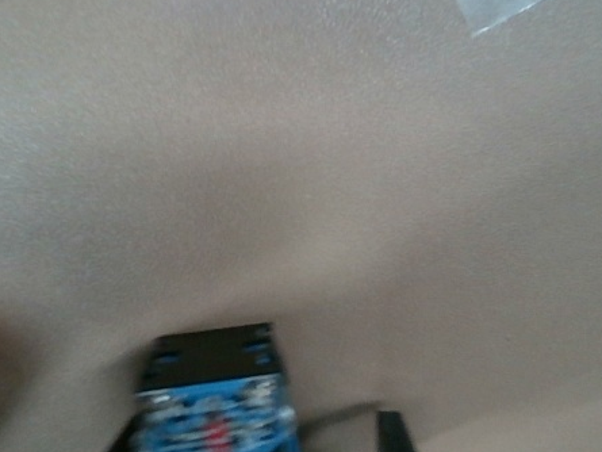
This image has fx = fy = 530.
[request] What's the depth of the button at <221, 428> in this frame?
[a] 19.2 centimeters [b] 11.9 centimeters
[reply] b
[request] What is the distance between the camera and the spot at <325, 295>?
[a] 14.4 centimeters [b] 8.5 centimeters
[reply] a
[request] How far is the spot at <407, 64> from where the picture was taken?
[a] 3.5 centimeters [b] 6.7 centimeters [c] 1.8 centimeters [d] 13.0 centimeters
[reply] d
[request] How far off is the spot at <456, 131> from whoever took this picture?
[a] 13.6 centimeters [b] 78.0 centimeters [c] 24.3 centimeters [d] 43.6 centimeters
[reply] a
